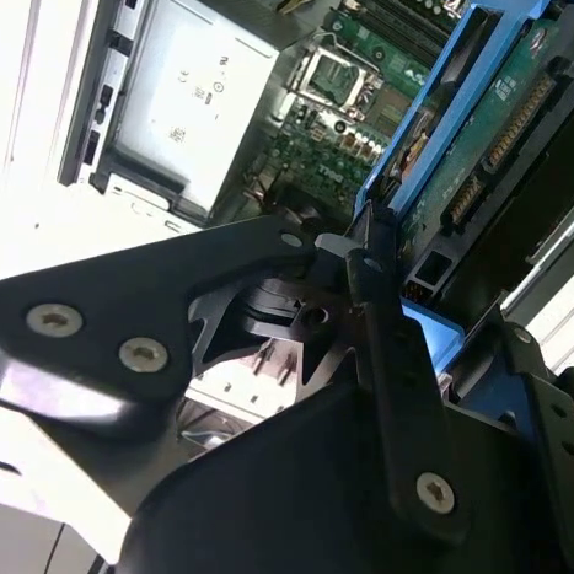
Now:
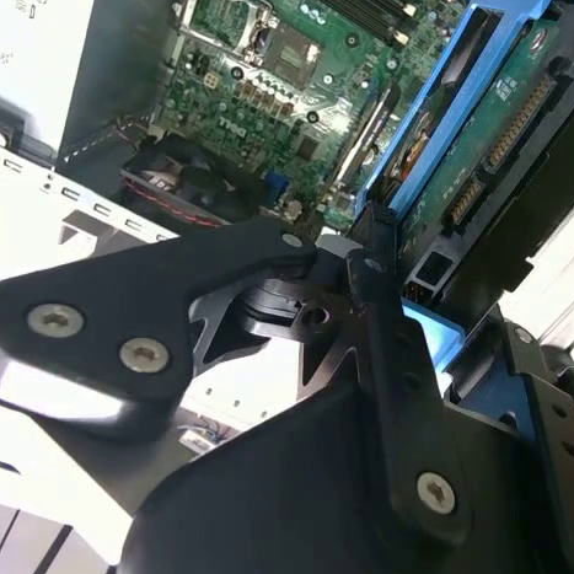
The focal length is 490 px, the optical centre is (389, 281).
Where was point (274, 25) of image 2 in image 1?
[378, 86]
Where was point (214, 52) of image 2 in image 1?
[321, 108]
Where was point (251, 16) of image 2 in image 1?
[360, 79]
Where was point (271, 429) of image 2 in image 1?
on the gripper
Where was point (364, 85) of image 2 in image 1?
hidden
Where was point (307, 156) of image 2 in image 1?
hidden
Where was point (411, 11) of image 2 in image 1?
hidden
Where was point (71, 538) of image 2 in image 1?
hidden
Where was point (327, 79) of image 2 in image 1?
hidden
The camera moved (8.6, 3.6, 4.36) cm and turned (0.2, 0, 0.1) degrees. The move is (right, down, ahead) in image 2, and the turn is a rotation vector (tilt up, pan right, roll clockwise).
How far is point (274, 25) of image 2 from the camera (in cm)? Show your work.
Same point in image 1: (378, 86)
Lens distortion: small
With the camera's turn undone = (378, 86) rotated by (-0.2, 0, -0.1) degrees = (378, 88)
Parallax in x = 378 - 274 = 104 px
Pixels from centre = 378 - 389 = -11 px
Depth = (focal length * move right - pixels from centre * move ahead) / parallax = (490 * 8.6 - (-11) * 4.36) / 104 = (4214 - (-47.96)) / 104 = 4261.96 / 104 = 41.0 cm
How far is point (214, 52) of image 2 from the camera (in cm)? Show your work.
Same point in image 1: (321, 108)
Lens distortion: small
With the camera's turn undone = (321, 108) rotated by (-0.2, 0, -0.1) degrees = (321, 110)
Parallax in x = 321 - 214 = 107 px
Pixels from centre = 321 - 389 = -68 px
Depth = (focal length * move right - pixels from centre * move ahead) / parallax = (490 * 8.6 - (-68) * 4.36) / 107 = (4214 - (-296.48)) / 107 = 4510.48 / 107 = 42.2 cm
